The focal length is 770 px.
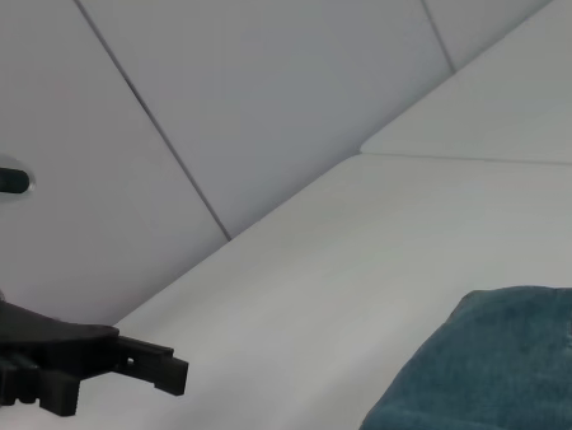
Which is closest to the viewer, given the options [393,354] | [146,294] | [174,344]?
[393,354]

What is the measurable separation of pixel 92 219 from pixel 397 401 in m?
0.489

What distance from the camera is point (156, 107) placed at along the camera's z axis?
869 millimetres

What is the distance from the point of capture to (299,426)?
527mm

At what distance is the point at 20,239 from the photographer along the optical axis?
837 millimetres

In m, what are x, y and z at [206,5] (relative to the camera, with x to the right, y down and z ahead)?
(-0.087, -0.230, 0.867)

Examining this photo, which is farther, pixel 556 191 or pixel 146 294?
pixel 146 294

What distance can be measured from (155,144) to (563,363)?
0.562m

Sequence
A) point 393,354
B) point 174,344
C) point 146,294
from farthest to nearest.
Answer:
point 146,294
point 174,344
point 393,354

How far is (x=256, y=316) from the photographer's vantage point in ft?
2.356

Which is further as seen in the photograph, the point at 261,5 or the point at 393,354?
the point at 261,5

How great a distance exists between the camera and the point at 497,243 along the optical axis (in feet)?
1.984

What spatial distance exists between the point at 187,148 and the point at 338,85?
209 mm

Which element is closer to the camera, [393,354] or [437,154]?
[393,354]

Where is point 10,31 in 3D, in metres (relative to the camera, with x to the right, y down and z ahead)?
(-0.270, -0.180, 0.789)

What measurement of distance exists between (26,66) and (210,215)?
258mm

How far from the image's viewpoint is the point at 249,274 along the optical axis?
2.680 feet

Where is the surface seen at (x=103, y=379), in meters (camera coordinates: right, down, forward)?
(-0.179, 0.162, 0.767)

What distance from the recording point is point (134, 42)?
84.2 centimetres

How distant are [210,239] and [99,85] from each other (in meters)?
0.219

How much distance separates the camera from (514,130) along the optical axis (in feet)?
2.578

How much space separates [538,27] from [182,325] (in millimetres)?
616

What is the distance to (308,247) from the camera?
2.617 ft
